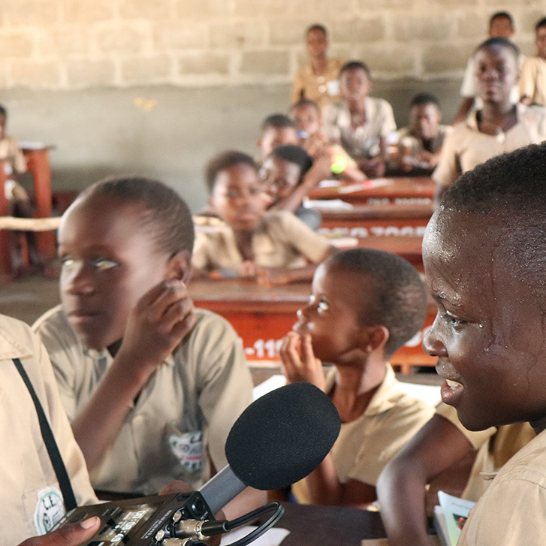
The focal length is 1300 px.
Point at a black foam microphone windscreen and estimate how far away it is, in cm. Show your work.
Pixel: (283, 435)
Endpoints: (234, 474), (331, 399)
Size in pixels = sqrt((331 - 234)**2 + (474 - 399)**2) = 123 px
True size ~ 8.9 cm
Distance from the camera = focal length * true size / size in pixels = 1300 * 8.9 / 123 = 94.1 cm
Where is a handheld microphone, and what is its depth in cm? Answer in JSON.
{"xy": [191, 516], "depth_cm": 94.2}
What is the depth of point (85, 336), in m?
1.684
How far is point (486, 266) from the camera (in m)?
0.911
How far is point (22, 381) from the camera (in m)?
1.164
